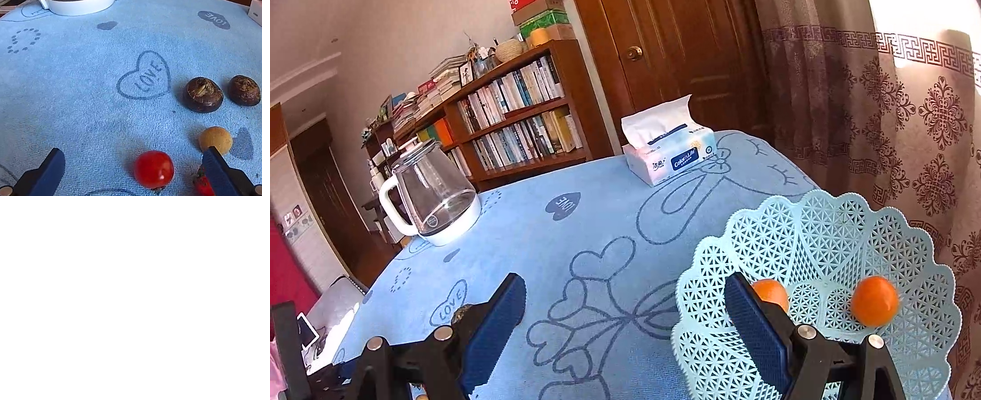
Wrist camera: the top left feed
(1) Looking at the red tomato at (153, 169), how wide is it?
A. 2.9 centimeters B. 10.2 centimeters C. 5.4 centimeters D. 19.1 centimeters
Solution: A
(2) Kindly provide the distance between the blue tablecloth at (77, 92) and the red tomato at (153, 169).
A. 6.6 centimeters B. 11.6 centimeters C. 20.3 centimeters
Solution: B
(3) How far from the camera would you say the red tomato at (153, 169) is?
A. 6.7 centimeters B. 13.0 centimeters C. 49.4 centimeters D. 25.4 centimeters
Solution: B
